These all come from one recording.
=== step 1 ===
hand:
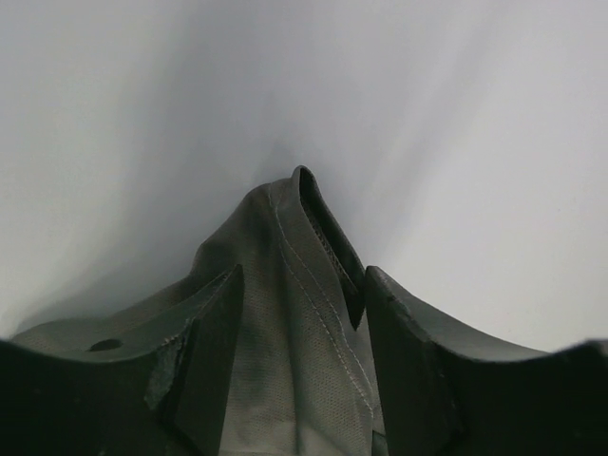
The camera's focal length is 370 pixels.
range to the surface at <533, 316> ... 20.2 centimeters
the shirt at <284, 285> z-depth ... 15.8 centimeters
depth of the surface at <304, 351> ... 15.7 centimeters
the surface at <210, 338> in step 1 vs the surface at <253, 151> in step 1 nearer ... the surface at <210, 338> in step 1
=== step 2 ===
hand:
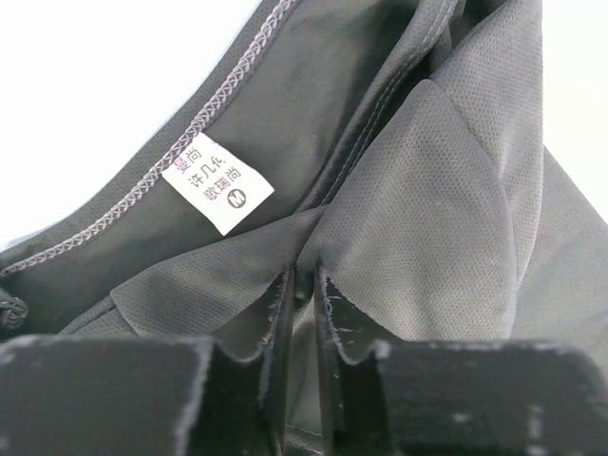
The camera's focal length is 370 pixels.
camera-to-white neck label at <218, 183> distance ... 12.9 centimeters
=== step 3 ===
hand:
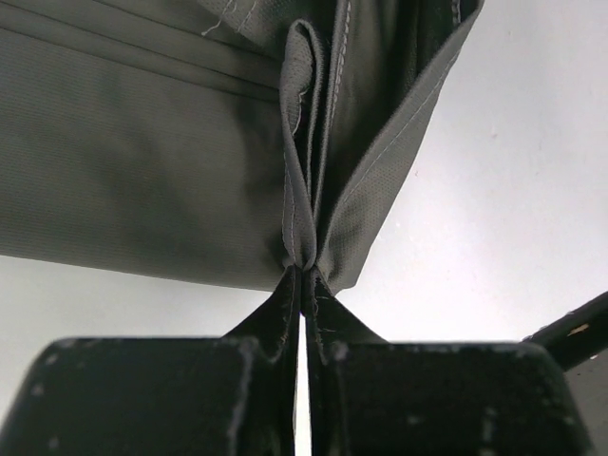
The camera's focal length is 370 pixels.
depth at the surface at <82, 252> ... 14.9 centimeters
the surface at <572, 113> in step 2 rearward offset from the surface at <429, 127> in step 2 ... 3.0 centimeters
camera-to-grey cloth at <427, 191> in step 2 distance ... 13.9 centimeters
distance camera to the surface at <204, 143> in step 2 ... 12.5 centimeters
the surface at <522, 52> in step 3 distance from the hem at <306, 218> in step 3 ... 13.6 centimeters
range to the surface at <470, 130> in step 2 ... 13.3 centimeters
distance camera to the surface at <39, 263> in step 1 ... 14.9 centimeters
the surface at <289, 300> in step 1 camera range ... 15.7 centimeters
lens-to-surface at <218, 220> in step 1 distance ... 15.9 centimeters
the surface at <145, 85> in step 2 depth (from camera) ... 11.9 centimeters
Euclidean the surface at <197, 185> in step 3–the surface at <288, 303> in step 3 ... 7.7 centimeters
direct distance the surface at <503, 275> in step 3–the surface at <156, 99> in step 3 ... 20.4 centimeters
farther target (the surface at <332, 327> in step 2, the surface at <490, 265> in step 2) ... the surface at <490, 265> in step 2
